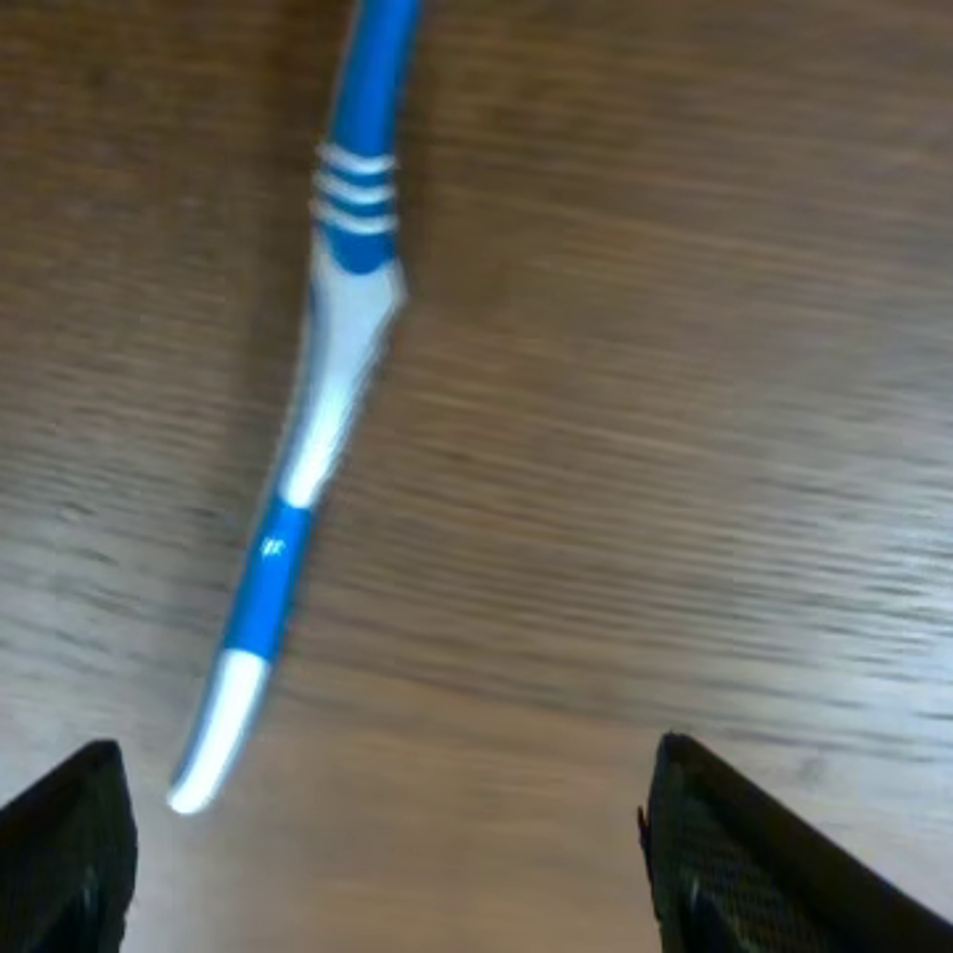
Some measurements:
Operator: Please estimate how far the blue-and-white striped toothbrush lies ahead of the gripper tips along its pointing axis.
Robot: 37 millimetres
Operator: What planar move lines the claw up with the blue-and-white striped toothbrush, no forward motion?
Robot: Left 4 millimetres, then up 45 millimetres
